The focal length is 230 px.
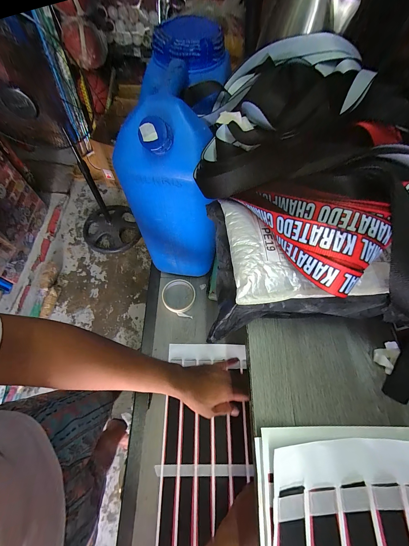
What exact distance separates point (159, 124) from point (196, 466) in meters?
0.611

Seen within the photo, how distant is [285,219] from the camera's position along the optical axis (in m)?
0.200

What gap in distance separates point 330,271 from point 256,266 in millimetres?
64

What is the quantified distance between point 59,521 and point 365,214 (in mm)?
636

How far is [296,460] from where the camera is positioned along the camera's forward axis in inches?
8.64

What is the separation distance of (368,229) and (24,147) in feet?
9.377

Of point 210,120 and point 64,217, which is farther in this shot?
point 64,217

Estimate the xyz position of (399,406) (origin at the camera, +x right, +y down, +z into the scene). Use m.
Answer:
(0.238, 0.162, 0.276)

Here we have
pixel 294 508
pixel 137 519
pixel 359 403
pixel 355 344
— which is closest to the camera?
pixel 294 508

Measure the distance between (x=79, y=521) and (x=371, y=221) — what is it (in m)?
0.685

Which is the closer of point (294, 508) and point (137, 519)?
point (294, 508)

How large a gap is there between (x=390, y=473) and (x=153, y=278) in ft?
1.864

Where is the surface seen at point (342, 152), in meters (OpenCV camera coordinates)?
(0.168, -0.147, 0.277)

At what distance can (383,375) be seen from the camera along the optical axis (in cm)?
29.1

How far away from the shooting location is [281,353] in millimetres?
295

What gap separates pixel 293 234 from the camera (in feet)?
0.650

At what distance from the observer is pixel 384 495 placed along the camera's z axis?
0.225 meters

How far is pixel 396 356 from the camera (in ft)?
0.965

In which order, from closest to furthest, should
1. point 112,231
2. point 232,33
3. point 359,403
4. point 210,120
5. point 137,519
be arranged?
point 359,403
point 210,120
point 137,519
point 232,33
point 112,231

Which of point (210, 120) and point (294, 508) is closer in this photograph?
point (294, 508)

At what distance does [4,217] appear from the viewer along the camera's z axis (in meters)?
1.351

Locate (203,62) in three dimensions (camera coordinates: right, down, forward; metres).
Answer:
(-0.001, -0.350, 0.377)

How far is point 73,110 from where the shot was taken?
6.140 feet
